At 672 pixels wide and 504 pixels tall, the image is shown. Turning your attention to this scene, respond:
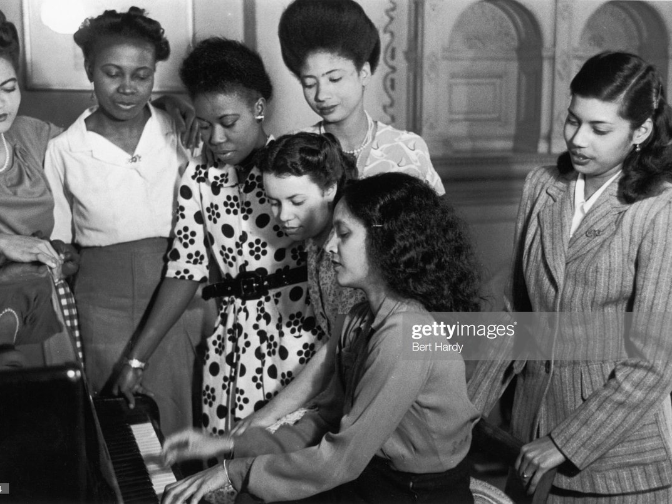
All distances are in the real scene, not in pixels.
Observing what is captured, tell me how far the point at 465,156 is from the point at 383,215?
623 millimetres

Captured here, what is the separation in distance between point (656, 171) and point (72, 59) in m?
1.13

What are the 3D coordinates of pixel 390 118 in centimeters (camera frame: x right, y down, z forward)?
(12, -30, 170)

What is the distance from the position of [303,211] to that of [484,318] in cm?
41

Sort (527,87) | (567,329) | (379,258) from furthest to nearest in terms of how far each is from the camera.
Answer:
(527,87) > (567,329) > (379,258)

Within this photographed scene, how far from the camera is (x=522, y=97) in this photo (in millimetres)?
1772

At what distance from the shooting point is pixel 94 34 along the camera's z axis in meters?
1.52

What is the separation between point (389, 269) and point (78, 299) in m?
0.78

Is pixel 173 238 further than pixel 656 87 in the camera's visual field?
Yes

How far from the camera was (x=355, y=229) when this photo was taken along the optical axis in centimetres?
120

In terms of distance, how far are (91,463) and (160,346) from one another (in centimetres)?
57

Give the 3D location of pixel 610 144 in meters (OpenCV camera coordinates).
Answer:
(0.48, -0.19, 1.35)

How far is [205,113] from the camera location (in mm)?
1493

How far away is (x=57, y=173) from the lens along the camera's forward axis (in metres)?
1.57

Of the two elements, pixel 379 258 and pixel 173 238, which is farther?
pixel 173 238

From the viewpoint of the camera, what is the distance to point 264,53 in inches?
61.6

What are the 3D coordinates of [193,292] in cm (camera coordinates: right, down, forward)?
(-31, 9, 167)

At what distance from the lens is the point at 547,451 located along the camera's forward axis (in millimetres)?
1428

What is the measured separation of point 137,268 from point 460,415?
0.79m

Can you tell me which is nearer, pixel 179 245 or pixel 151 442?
pixel 151 442

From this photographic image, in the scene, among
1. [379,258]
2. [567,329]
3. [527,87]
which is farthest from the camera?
[527,87]

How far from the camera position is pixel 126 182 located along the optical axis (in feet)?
5.27

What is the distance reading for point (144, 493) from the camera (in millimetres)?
1188
